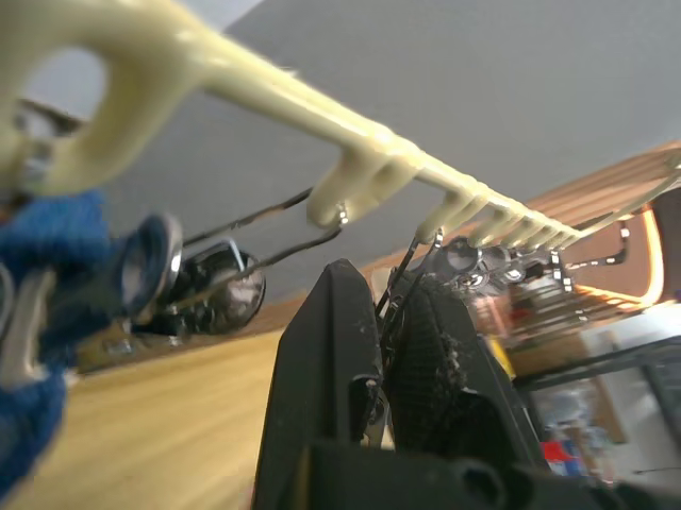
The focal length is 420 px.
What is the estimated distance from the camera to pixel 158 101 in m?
0.06

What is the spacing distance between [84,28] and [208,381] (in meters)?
0.34

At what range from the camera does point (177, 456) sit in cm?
29.4

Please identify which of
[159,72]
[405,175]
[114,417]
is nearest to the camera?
[159,72]

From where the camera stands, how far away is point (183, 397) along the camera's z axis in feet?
1.06

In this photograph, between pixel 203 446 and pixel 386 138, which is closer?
pixel 386 138

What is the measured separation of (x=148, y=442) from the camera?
11.19 inches

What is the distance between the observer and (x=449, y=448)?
6.5cm

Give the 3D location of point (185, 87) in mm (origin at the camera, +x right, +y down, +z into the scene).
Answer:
(-23, -25, 61)

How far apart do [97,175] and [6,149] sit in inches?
0.52

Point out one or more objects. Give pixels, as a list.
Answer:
- metal clip (409, 254)

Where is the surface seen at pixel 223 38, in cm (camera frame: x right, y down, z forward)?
(-1.7, -3.2, 6.1)

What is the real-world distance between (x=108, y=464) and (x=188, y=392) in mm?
79

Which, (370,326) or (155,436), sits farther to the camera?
(155,436)

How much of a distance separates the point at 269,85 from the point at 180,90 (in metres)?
0.01

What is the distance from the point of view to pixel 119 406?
28.3 centimetres

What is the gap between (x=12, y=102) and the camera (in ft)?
0.21

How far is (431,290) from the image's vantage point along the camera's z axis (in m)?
0.08
